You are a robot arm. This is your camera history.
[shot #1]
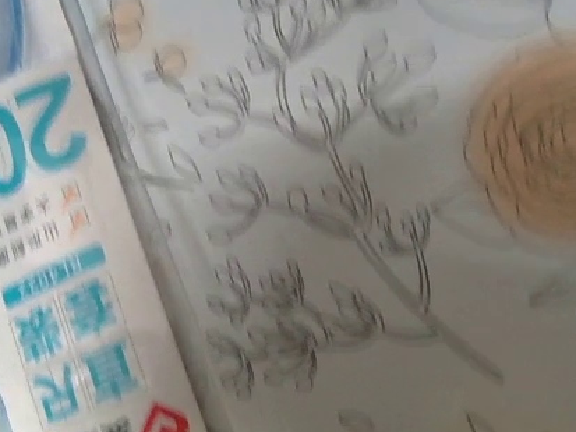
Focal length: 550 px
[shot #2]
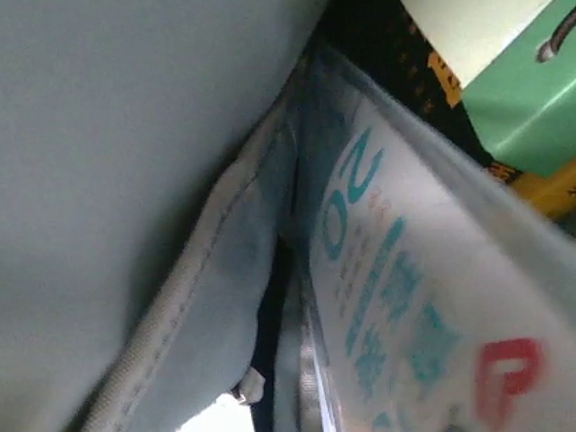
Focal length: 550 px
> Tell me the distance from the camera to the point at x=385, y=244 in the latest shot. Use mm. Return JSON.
{"result_mm": 96}
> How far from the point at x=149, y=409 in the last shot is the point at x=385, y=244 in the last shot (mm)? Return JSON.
{"result_mm": 56}
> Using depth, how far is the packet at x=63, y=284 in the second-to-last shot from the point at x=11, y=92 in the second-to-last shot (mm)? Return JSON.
{"result_mm": 57}
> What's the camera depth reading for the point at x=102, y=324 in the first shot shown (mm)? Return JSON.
{"result_mm": 129}
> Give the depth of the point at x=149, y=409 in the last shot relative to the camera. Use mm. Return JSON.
{"result_mm": 104}
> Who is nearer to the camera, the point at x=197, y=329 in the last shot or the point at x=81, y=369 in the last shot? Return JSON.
{"result": "point at x=81, y=369 in the last shot"}
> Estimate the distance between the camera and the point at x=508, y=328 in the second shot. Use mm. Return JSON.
{"result_mm": 67}
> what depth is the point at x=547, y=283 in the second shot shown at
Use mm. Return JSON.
{"result_mm": 65}
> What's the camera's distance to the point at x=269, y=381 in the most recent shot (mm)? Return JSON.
{"result_mm": 173}
